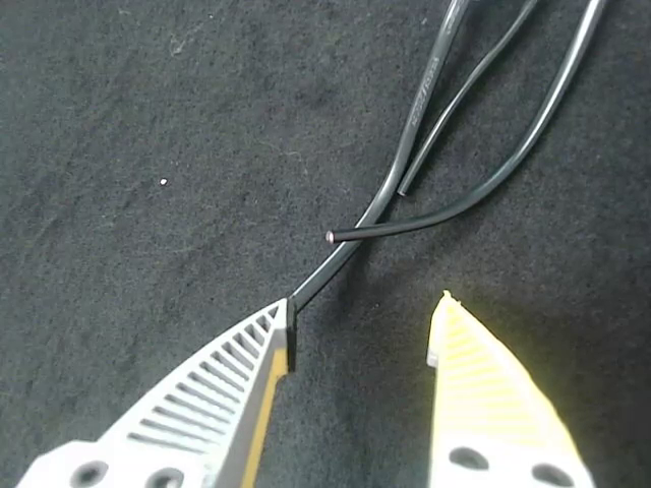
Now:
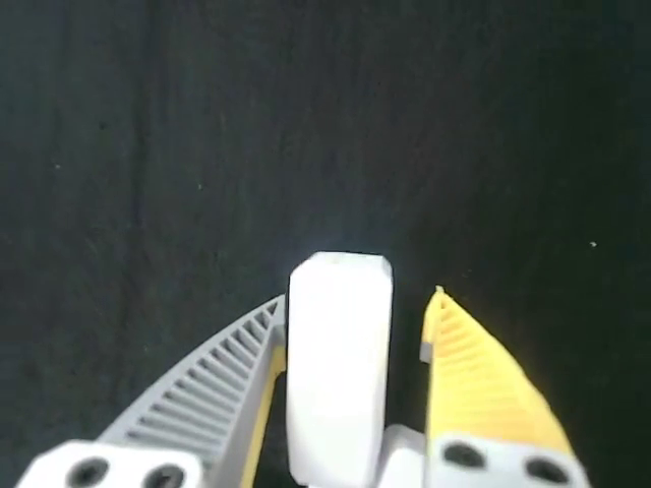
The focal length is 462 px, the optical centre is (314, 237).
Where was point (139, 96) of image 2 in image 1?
out of view
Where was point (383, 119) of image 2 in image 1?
out of view
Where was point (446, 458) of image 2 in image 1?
on the gripper
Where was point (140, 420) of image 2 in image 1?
on the gripper
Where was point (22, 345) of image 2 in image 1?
out of view
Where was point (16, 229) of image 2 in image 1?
out of view
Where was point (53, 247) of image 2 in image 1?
out of view
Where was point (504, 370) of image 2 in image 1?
on the gripper
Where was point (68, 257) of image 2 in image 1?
out of view
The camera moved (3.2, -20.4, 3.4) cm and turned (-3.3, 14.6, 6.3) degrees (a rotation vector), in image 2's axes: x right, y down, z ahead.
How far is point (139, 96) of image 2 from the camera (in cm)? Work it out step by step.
Match in image 1: out of view, so can't triangulate
Depth by eye ≈ 13.7 cm
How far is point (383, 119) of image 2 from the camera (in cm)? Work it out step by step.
Match in image 1: out of view, so can't triangulate
Depth by eye ≈ 13.5 cm
